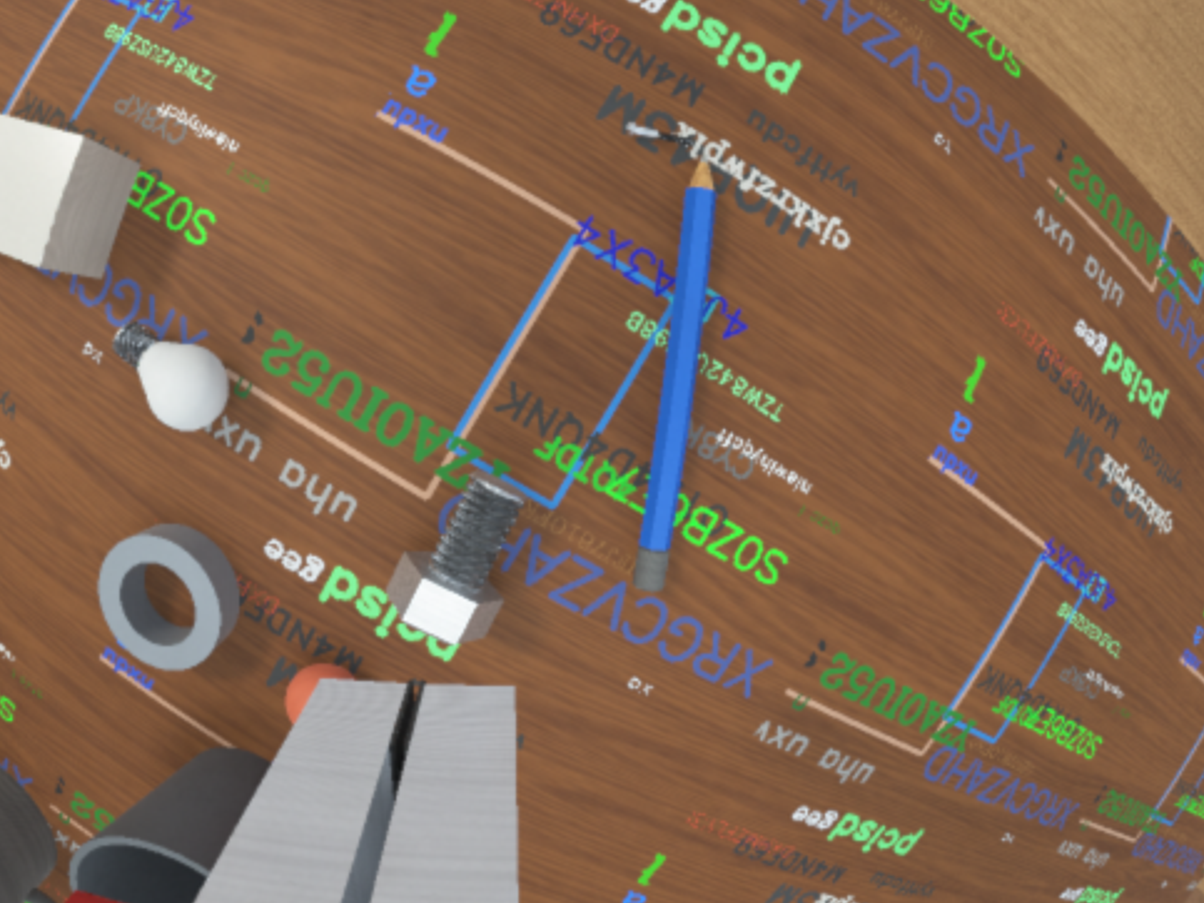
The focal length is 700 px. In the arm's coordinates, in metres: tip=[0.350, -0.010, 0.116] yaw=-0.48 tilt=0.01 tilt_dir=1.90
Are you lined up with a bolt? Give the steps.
Bolt: at (459, 567)
Going straight down, the gripper lands at: (470, 545)
Gap right in the picture ≈ -0.003 m
Gap up in the picture ≈ -0.007 m
Picture right, in the arm's axes = (cos(yaw), sin(yaw)) = (cos(-0.48), sin(-0.48)) = (0.887, -0.462)
Picture up, in the arm's axes = (-sin(yaw), cos(yaw)) = (0.462, 0.887)
Move = gap right × picture right + gap up × picture up = -0.003 × (0.887, -0.462) + (-0.007) × (0.462, 0.887) = (-0.006, -0.005) m
Target = tip + move = (0.350, -0.010) + (-0.006, -0.005) = (0.344, -0.015) m
Distance to move = √((-0.006)² + (-0.005)²) = 0.008 m
Lined up (within 0.02 m)? 0.008 < 0.02, so yes
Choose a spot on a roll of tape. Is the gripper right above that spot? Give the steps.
Roll of tape: at (138, 609)
Going straight down, the gripper lands at: (470, 545)
Gap right in the picture ≈ -0.127 m
Gap up in the picture ≈ -0.037 m
Picture right, in the arm's axes = (cos(yaw), sin(yaw)) = (cos(-0.48), sin(-0.48)) = (0.887, -0.462)
Picture up, in the arm's axes = (-sin(yaw), cos(yaw)) = (0.462, 0.887)
Move = gap right × picture right + gap up × picture up = -0.127 × (0.887, -0.462) + (-0.037) × (0.462, 0.887) = (-0.130, 0.026) m
Target = tip + move = (0.350, -0.010) + (-0.130, 0.026) = (0.220, 0.016) m
Distance to move = √((-0.130)² + 0.026²) = 0.133 m
Lined up (within 0.02 m)? 0.133 ≥ 0.02, so no
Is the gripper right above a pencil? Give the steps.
Pencil: at (676, 380)
Going straight down, the gripper lands at: (470, 545)
Gap right in the picture ≈ 0.065 m
Gap up in the picture ≈ 0.052 m
Picture right, in the arm's axes = (cos(yaw), sin(yaw)) = (cos(-0.48), sin(-0.48)) = (0.887, -0.462)
Picture up, in the arm's axes = (-sin(yaw), cos(yaw)) = (0.462, 0.887)
Move = gap right × picture right + gap up × picture up = 0.065 × (0.887, -0.462) + 0.052 × (0.462, 0.887) = (0.082, 0.016) m
Target = tip + move = (0.350, -0.010) + (0.082, 0.016) = (0.432, 0.006) m
Distance to move = √(0.082² + 0.016²) = 0.084 m
Lined up (within 0.02 m)? 0.084 ≥ 0.02, so no
